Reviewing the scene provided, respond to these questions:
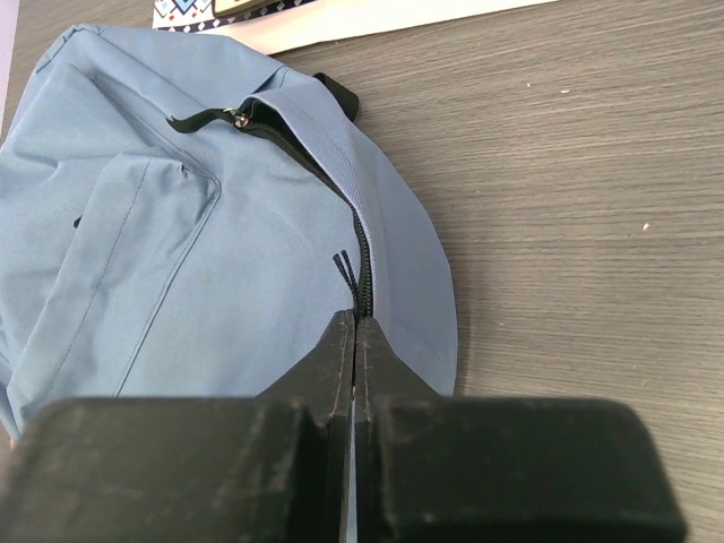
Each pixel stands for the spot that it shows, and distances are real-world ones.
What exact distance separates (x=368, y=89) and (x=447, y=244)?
130mm

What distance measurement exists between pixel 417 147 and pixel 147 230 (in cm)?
18.0

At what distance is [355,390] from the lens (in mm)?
85

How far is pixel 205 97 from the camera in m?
0.284

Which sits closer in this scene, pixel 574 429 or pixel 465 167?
pixel 574 429

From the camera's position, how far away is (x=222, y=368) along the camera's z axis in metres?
0.254

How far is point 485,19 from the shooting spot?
281 millimetres

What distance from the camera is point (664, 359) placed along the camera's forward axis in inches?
8.69

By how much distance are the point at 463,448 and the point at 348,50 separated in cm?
34.6

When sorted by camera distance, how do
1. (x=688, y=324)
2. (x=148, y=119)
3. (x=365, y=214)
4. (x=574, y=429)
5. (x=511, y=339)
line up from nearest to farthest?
(x=574, y=429), (x=365, y=214), (x=688, y=324), (x=511, y=339), (x=148, y=119)

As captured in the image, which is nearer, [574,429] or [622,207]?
[574,429]

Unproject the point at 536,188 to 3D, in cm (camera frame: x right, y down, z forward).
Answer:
(10.1, -4.8, 25.7)

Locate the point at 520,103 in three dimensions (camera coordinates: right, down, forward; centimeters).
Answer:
(9.5, -10.1, 26.6)

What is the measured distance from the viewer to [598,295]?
0.237 meters

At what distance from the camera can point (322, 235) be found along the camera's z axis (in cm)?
23.8

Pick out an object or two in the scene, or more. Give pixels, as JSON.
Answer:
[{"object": "main zipper", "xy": [360, 242]}, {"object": "black zipper pull cord", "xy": [343, 266]}]

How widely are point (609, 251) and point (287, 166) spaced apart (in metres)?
0.182

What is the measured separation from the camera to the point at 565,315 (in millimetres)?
244
